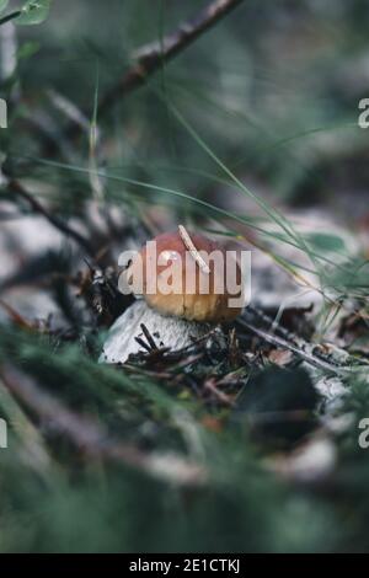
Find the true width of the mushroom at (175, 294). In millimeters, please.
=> Approx. 41 millimeters
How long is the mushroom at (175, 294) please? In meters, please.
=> Approx. 0.065 meters
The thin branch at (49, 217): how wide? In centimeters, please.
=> Approx. 0.3 centimeters
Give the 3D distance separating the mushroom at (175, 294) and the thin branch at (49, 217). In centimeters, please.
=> Approx. 11.0 centimeters
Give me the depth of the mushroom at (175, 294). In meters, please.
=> Approx. 0.344 meters
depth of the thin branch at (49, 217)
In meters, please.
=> Approx. 0.427 meters
